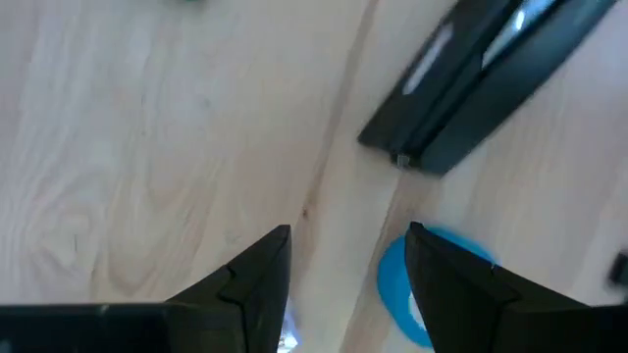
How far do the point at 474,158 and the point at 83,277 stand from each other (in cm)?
21.4

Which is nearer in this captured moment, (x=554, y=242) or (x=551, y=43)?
(x=551, y=43)

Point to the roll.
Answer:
(404, 292)

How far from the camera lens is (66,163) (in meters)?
0.147

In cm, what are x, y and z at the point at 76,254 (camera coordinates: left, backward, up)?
(11.7, -15.3, -3.6)

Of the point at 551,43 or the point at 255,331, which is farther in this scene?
the point at 551,43

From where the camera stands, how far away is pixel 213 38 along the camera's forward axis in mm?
149

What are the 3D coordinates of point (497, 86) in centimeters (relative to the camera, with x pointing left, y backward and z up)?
(-7.8, -13.7, 4.1)

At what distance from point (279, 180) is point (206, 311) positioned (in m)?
0.120

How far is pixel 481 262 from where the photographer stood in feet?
0.249

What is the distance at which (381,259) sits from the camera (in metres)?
0.178

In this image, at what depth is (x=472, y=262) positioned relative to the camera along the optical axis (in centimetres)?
7.6

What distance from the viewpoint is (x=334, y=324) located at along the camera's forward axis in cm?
18.0

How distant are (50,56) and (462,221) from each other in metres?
0.221

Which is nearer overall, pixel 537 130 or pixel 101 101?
pixel 101 101

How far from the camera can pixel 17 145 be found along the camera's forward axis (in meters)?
0.142

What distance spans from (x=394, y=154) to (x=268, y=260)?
0.083 m

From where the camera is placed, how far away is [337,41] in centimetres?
15.8
